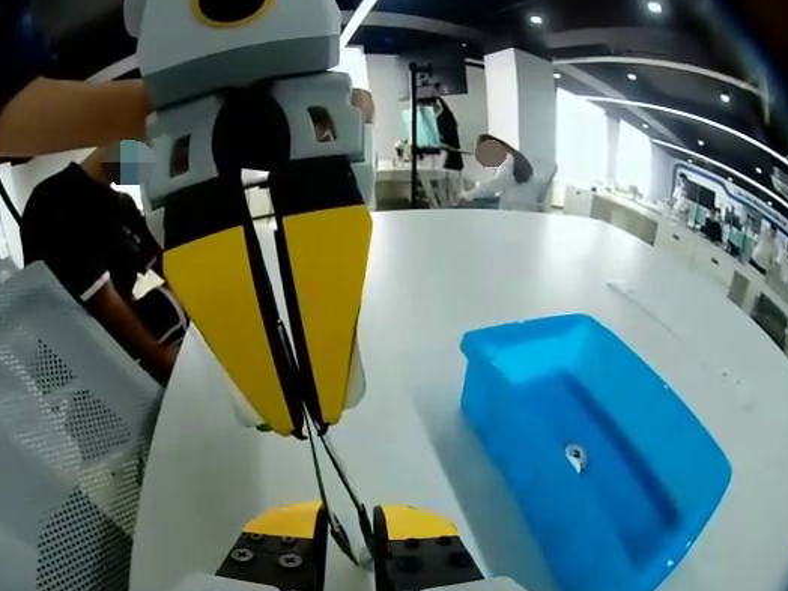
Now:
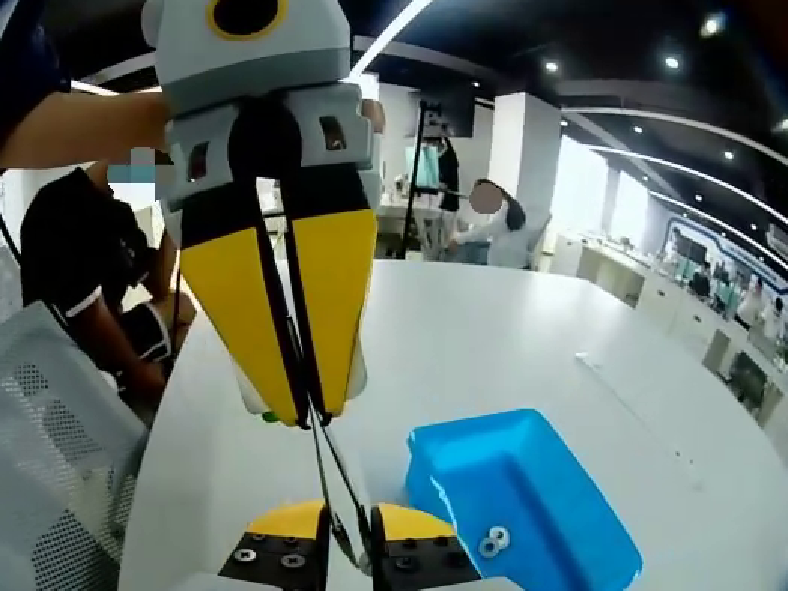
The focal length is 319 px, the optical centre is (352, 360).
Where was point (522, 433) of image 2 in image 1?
[579, 342]
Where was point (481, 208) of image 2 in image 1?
[487, 162]
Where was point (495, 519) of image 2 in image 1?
[568, 437]
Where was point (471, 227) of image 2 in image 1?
[478, 185]
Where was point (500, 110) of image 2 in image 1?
[490, 68]
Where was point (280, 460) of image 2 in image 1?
hidden
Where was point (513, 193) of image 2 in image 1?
[516, 146]
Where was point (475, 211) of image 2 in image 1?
[482, 165]
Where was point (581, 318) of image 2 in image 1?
[604, 249]
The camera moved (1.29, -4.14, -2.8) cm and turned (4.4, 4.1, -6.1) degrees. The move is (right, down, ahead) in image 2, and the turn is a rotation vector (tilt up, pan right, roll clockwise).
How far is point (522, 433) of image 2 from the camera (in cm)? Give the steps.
Same point in image 1: (579, 342)
Lens distortion: too large to triangulate
Depth by eye ~ 23.5 cm
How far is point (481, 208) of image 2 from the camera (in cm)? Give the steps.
Same point in image 1: (487, 162)
Lens distortion: too large to triangulate
Depth by eye ~ 203.3 cm
